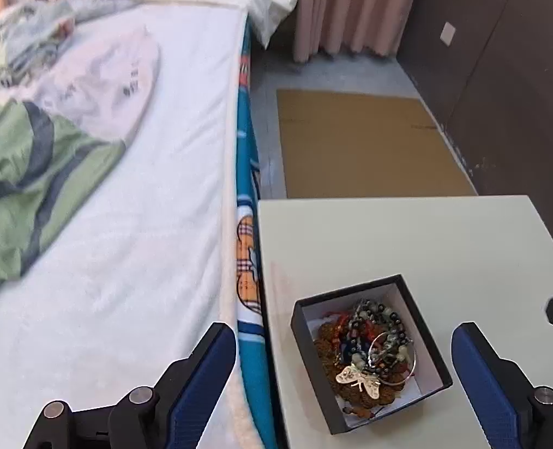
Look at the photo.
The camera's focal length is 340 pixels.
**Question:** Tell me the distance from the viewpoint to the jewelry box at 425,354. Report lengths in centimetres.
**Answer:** 26.1 cm

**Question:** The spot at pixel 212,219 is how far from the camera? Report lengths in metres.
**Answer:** 0.390 m

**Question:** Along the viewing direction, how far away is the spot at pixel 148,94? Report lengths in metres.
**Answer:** 0.536 m

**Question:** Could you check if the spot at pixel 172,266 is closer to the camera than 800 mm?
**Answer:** Yes

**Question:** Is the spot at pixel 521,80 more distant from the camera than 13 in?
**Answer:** Yes

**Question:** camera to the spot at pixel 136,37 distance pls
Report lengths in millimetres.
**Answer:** 693 mm

